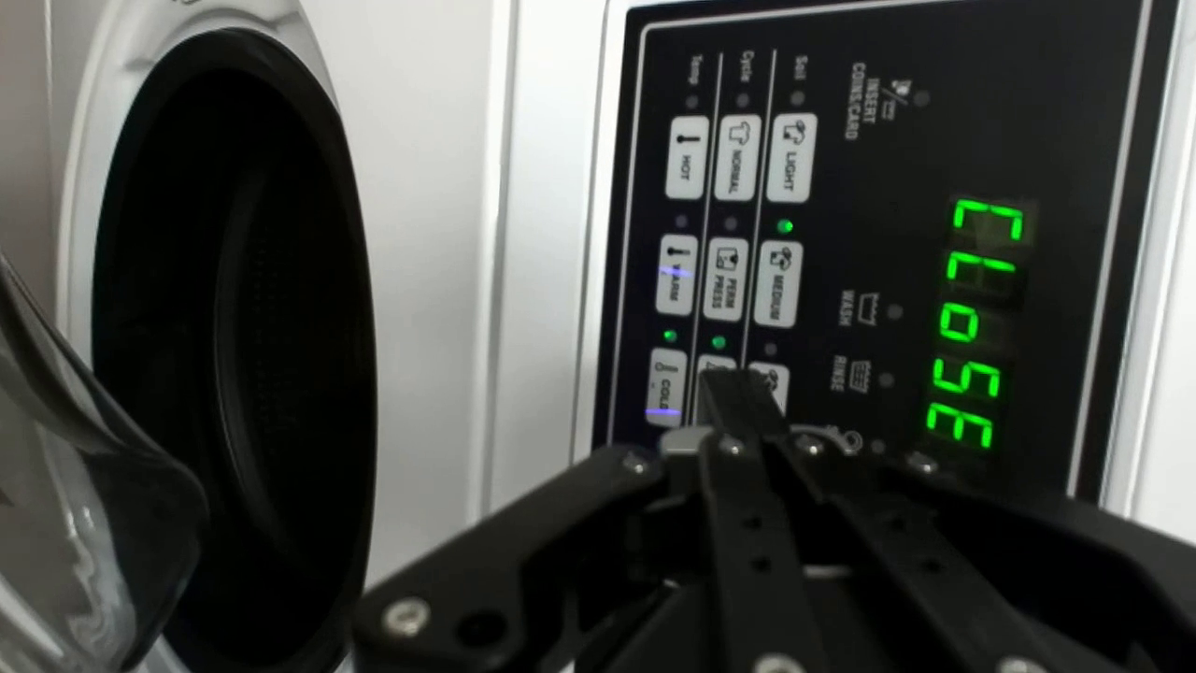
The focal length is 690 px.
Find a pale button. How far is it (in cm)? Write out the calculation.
Location: (725, 279)
Edge pixels: (721, 320), (729, 238)
Size in the image = √((729 - 721)² + (320 - 238)²) = 82 px
Physical size ≈ 2.5 cm
Depth = focal length · physical size / size in the image = 690 · 2.5 / 82 = 21.0 cm
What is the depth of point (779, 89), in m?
0.201
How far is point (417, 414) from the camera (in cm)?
29.0
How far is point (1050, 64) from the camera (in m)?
0.167
